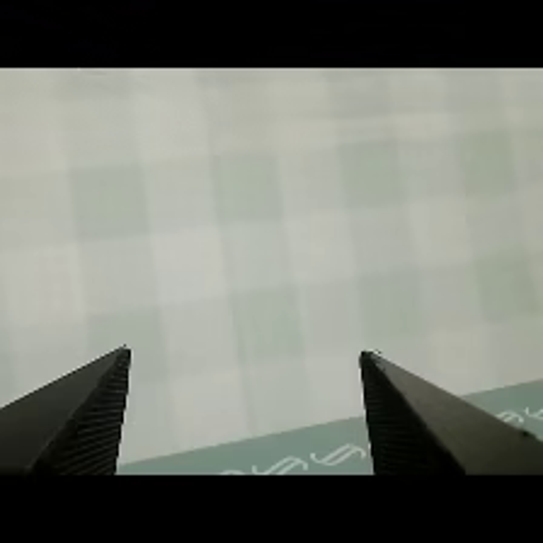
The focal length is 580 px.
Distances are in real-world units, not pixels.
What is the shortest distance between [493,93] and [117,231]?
250 millimetres

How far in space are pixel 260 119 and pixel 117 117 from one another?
0.081 metres

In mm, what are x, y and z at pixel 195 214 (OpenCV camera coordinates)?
(-32, -37, 326)

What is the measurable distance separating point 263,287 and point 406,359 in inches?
3.76

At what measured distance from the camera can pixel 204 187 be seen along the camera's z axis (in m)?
0.329

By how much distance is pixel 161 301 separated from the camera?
1.044ft

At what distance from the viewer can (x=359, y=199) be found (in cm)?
34.6

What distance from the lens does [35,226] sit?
0.309 metres

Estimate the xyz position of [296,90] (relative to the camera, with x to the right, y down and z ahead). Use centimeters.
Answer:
(2.6, -11.3, 34.5)

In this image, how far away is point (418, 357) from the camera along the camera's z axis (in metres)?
0.344

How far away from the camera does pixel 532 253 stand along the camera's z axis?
0.366 m

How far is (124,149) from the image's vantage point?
0.322m

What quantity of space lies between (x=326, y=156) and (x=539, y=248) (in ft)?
0.488

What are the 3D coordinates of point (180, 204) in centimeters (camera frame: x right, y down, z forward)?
(-4.0, -4.3, 32.5)

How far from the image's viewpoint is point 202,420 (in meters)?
0.316

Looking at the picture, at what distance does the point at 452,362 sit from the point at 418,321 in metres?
0.032

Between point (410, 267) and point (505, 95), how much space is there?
131mm

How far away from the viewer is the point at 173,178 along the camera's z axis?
32.6cm
